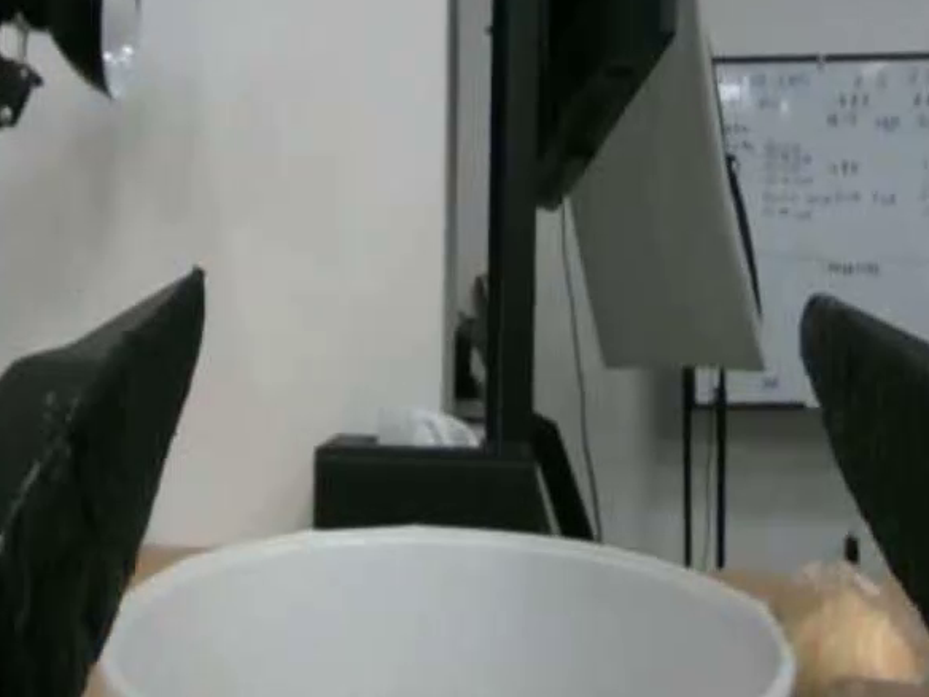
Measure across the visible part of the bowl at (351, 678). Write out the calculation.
Physical size: about 20.2 cm
Edge pixels: (104, 683), (794, 671)
Size in pixels = sqrt((794 - 104)^2 + (683 - 671)^2) = 690 px
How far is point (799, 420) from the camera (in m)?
2.870
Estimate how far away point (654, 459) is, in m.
2.975
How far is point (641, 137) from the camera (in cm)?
176.6
